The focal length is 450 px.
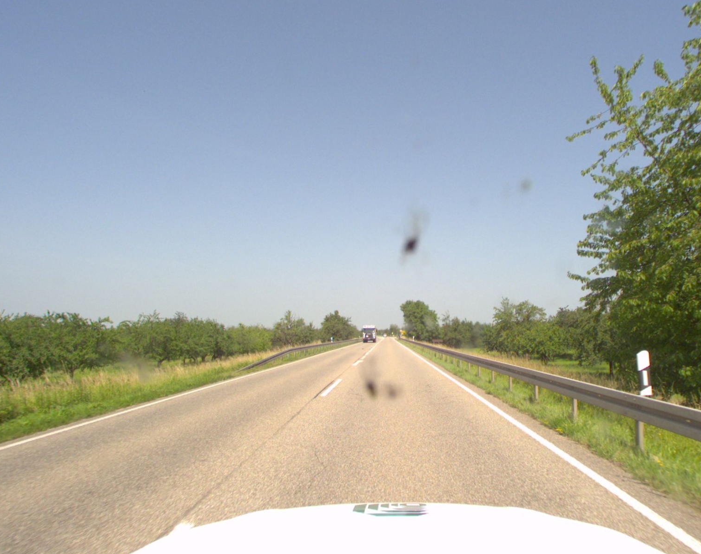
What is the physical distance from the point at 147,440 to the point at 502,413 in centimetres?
600

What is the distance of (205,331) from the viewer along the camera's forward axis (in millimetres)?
55798

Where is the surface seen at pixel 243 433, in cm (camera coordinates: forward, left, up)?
(698, 166, -243)

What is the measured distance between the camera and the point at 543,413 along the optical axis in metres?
7.55

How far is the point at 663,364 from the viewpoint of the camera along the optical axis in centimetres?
896

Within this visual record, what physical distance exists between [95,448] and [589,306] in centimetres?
1212

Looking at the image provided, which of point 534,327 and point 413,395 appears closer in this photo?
point 413,395

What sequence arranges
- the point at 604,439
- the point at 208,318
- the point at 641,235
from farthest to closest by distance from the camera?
the point at 208,318, the point at 641,235, the point at 604,439

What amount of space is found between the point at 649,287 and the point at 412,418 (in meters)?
5.85

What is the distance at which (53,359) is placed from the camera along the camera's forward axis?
28807mm

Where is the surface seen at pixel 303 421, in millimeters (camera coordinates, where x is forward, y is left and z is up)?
(7852, 814, -2543)

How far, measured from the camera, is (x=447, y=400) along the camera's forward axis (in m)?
9.86

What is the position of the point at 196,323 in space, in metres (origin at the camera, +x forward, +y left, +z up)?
(60.95, 20.13, -6.29)

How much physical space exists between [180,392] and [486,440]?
375 inches

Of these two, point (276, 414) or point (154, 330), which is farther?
point (154, 330)

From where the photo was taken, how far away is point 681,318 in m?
8.66

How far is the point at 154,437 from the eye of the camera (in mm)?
6907

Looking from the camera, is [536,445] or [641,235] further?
[641,235]

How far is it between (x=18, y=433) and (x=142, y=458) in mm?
3220

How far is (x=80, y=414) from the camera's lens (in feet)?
29.5

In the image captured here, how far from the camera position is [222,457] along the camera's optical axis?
559cm

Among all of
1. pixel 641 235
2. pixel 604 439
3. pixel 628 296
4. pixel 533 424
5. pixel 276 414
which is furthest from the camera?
pixel 628 296

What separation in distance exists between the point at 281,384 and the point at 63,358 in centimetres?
2153
